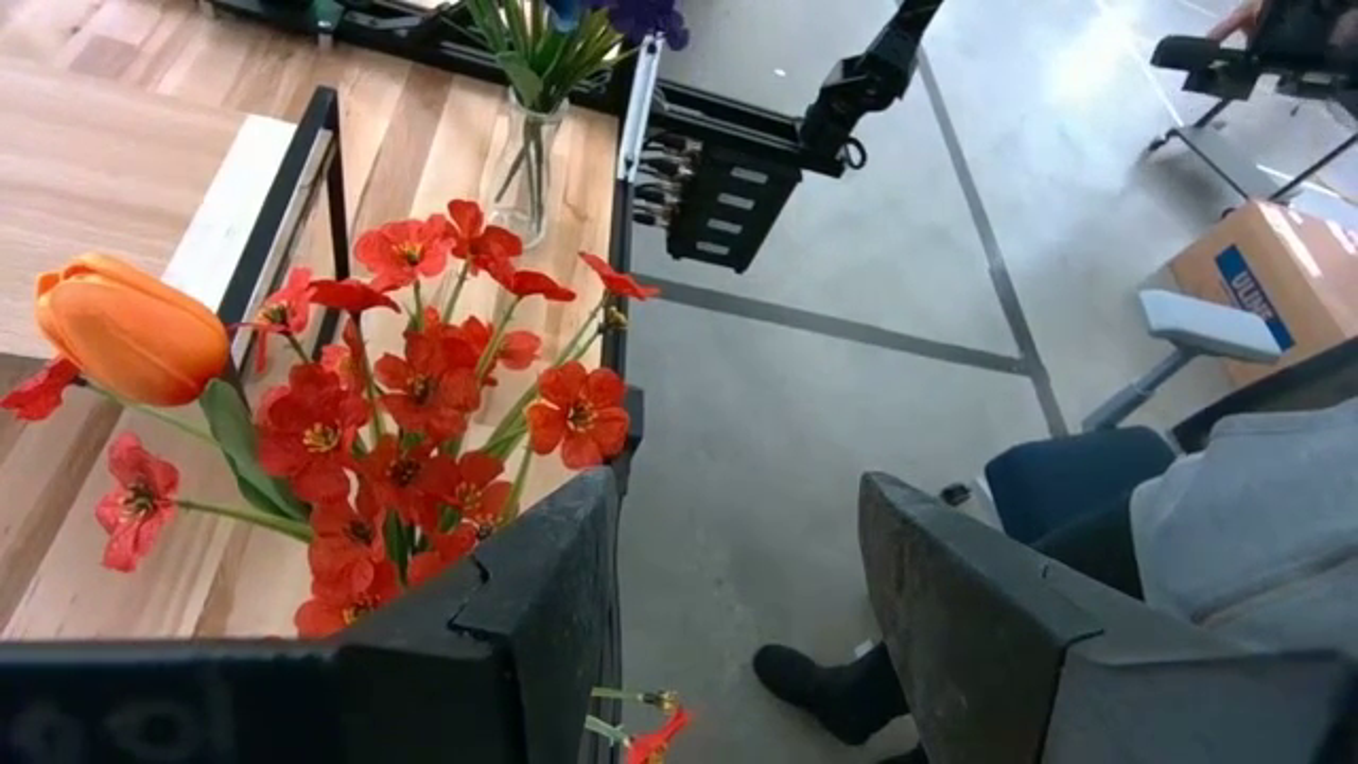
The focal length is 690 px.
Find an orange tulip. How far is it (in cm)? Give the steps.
Position in the image: (124, 325)
Endpoints: (99, 382), (154, 279)
Apparent size = √((154 - 99)² + (382 - 279)²) = 117 px
Actual size ≈ 3.0 cm
Distance = focal length · actual size / apparent size = 690 · 3.0 / 117 = 17.7 cm
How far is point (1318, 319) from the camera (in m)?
2.225
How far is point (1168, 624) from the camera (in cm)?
6.2
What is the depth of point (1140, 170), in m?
3.120
